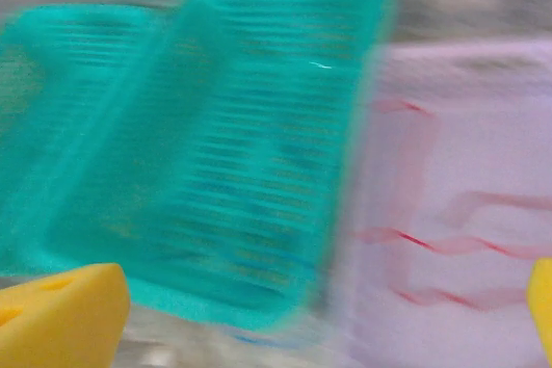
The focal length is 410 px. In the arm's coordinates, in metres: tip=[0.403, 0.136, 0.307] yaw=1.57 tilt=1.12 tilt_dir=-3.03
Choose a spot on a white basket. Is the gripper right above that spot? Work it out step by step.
White basket: pixel (492, 136)
Where the gripper would land: below the image
Error right in the image ≈ 0.114 m
Error up in the image ≈ 0.217 m
Image right, in the arm's axes = (cos(yaw), sin(yaw)) = (cos(1.57), sin(1.57)) = (0.001, 1.000)
Image up, in the arm's axes = (-sin(yaw), cos(yaw)) = (-1.000, 0.001)
Move = error right · image right + error up · image up = 0.114 · (0.001, 1.000) + 0.217 · (-1.000, 0.001) = (-0.217, 0.114) m
Goal = tip + move = (0.403, 0.136) + (-0.217, 0.114) = (0.186, 0.250) m
Distance to move = √((-0.217)² + 0.114²) = 0.245 m
Lined up (within 0.02 m)? 0.245 ≥ 0.02, so no
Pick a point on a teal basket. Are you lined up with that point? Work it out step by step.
Teal basket: pixel (203, 184)
Where the gripper would land: below the image
Error right in the image ≈ -0.202 m
Error up in the image ≈ 0.206 m
Image right, in the arm's axes = (cos(yaw), sin(yaw)) = (cos(1.57), sin(1.57)) = (0.001, 1.000)
Image up, in the arm's axes = (-sin(yaw), cos(yaw)) = (-1.000, 0.001)
Move = error right · image right + error up · image up = -0.202 · (0.001, 1.000) + 0.206 · (-1.000, 0.001) = (-0.206, -0.202) m
Goal = tip + move = (0.403, 0.136) + (-0.206, -0.202) = (0.197, -0.066) m
Distance to move = √((-0.206)² + (-0.202)²) = 0.289 m
Lined up (within 0.02 m)? 0.289 ≥ 0.02, so no
